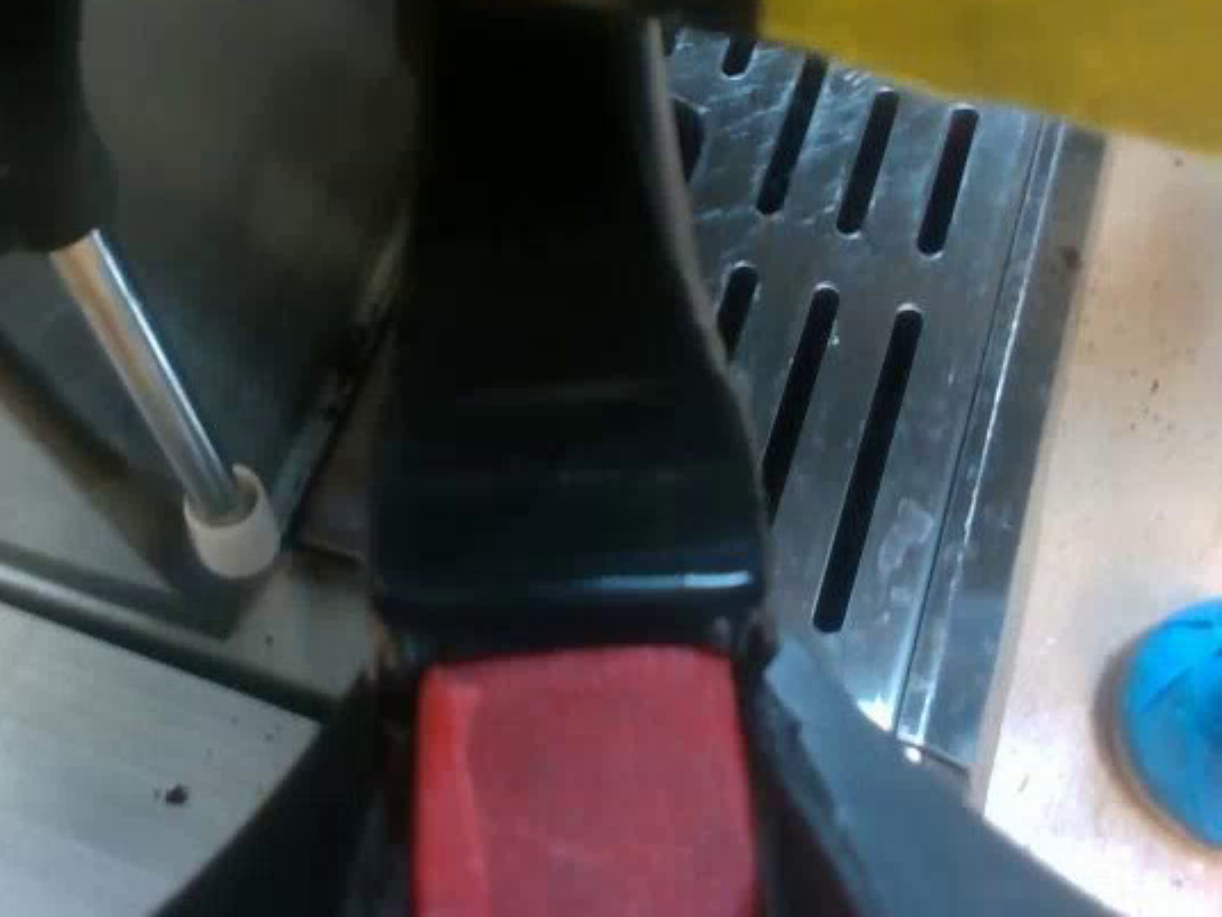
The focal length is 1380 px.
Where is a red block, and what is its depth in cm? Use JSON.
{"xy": [580, 774], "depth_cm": 8.3}
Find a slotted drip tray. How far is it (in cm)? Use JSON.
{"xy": [890, 233], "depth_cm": 27.0}
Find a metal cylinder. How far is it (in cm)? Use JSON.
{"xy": [90, 268], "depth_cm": 15.5}
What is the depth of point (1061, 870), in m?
0.261
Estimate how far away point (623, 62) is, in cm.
11.2
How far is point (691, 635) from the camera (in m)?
0.087
